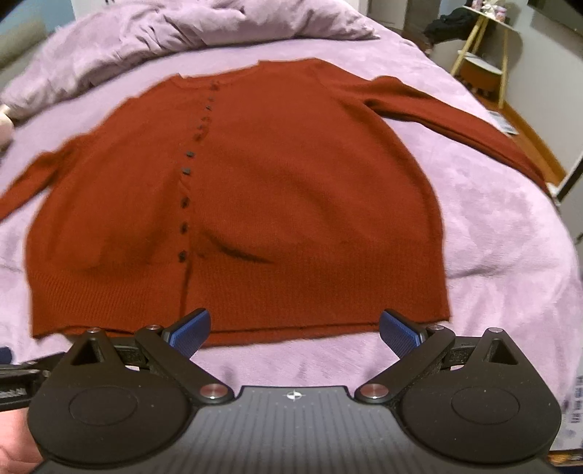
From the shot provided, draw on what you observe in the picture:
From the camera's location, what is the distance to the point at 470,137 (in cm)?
28.5

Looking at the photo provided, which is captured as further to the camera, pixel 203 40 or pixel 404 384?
pixel 203 40

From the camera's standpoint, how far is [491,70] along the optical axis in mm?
1235

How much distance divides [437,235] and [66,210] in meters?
0.413

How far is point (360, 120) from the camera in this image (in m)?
0.306

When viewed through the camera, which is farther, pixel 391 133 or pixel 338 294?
pixel 391 133

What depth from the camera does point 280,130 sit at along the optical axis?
0.305 m

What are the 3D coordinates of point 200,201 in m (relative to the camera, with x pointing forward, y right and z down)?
(0.244, -0.088, -0.043)

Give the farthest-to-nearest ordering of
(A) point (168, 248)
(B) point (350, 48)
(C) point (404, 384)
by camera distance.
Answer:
(B) point (350, 48) > (A) point (168, 248) > (C) point (404, 384)

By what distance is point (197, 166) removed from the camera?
0.272 m

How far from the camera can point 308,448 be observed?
1.57 inches

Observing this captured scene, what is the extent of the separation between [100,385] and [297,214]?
0.197 metres

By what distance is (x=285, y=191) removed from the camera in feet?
0.795

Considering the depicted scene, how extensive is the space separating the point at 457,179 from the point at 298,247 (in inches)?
7.59

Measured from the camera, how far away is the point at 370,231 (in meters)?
0.215

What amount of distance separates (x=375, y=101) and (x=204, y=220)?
277 millimetres

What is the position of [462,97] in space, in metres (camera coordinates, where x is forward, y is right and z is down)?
(0.393, 0.327, -0.290)

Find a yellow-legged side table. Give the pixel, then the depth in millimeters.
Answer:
(484,54), 1306 millimeters
